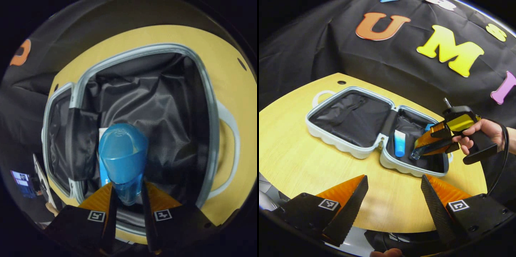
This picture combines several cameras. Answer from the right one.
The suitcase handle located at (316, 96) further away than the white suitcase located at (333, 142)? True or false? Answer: True.
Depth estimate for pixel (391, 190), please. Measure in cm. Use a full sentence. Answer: In this image, the depth of pixel (391, 190) is roughly 24.7 centimetres.
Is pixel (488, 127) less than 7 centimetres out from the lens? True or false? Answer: False.
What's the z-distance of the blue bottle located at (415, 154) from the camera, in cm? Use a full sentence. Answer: From the lens, the blue bottle located at (415, 154) is about 31.4 centimetres away.
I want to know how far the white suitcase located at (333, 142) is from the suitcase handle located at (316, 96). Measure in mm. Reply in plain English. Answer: Straight-line distance, the white suitcase located at (333, 142) to the suitcase handle located at (316, 96): 189 millimetres.
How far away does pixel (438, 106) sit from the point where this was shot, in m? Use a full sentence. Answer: The camera is separated from pixel (438, 106) by 0.668 metres.
